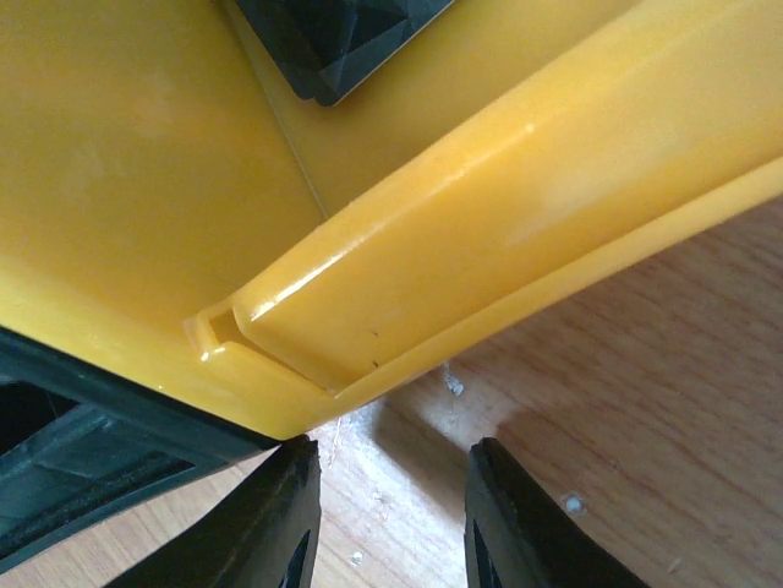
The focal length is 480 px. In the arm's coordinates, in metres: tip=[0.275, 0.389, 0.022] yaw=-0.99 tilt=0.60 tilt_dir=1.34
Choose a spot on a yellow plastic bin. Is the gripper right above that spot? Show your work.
Yellow plastic bin: at (204, 257)
Where the gripper would land: (416, 440)
Error right in the image ≈ -0.011 m
Error up in the image ≈ 0.038 m
Image right, in the arm's axes = (cos(yaw), sin(yaw)) = (cos(-0.99), sin(-0.99)) = (0.549, -0.836)
Image up, in the arm's axes = (-sin(yaw), cos(yaw)) = (0.836, 0.549)
Move = error right × image right + error up × image up = -0.011 × (0.549, -0.836) + 0.038 × (0.836, 0.549) = (0.026, 0.030) m
Goal = tip + move = (0.275, 0.389) + (0.026, 0.030) = (0.301, 0.419) m
Distance to move = √(0.026² + 0.030²) = 0.040 m
Lined up (within 0.02 m)? 0.040 ≥ 0.02, so no
